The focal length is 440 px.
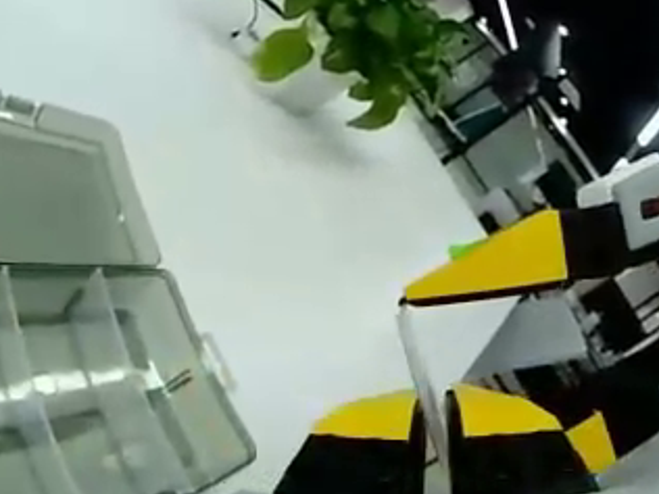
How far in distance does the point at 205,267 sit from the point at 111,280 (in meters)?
0.124

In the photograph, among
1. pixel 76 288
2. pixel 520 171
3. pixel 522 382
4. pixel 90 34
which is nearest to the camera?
pixel 76 288

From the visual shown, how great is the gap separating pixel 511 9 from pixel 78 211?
18.978 feet

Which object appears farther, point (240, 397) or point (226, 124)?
point (226, 124)

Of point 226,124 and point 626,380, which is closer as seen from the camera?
point 626,380

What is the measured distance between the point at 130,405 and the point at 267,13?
2.890 feet

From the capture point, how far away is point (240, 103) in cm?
55.0

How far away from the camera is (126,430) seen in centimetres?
20.9

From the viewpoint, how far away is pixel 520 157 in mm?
5208

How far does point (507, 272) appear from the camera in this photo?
0.370ft

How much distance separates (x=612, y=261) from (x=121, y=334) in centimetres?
25.4

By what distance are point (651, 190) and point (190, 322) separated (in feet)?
0.753

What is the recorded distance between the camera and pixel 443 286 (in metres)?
0.117

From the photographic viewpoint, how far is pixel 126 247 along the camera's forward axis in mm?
250

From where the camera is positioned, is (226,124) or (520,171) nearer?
(226,124)

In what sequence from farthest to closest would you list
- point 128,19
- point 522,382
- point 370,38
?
point 522,382
point 370,38
point 128,19

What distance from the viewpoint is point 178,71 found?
1.492 feet

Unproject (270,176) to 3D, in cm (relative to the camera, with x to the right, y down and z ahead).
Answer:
(-7.2, -8.2, 51.3)

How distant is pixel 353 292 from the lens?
52.2 centimetres

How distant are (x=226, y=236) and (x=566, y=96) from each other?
562.3 centimetres

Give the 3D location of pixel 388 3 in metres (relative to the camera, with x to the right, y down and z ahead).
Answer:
(0.071, -0.343, 0.550)

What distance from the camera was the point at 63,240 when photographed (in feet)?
0.702

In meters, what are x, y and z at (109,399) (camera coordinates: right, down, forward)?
(-0.126, 0.085, 0.213)
